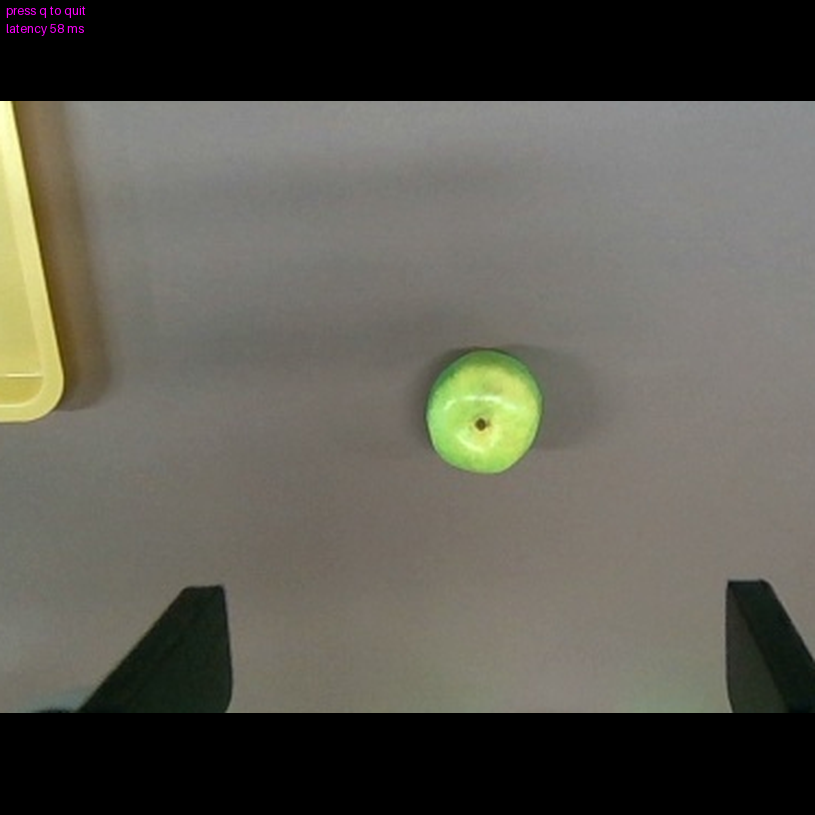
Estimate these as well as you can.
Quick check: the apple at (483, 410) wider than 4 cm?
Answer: yes
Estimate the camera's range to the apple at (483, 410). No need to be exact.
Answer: approximately 55 cm
